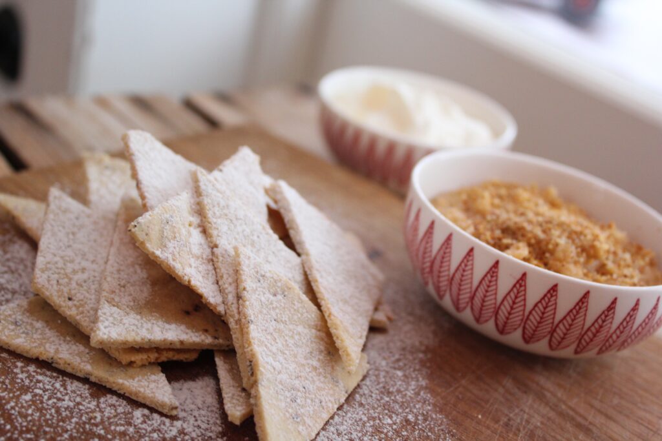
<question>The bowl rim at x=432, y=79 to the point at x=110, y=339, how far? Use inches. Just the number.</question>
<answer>12.3</answer>
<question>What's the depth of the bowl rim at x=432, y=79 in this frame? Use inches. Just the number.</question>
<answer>23.4</answer>
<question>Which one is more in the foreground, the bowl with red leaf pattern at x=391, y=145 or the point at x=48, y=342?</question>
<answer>point at x=48, y=342</answer>
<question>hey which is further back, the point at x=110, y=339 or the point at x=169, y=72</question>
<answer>point at x=169, y=72</answer>
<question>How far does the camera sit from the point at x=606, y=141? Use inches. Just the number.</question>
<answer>22.7</answer>
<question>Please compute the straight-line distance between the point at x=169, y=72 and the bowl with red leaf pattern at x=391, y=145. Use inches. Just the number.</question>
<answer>9.6</answer>
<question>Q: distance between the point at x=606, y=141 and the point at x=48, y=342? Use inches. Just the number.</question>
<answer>14.4</answer>
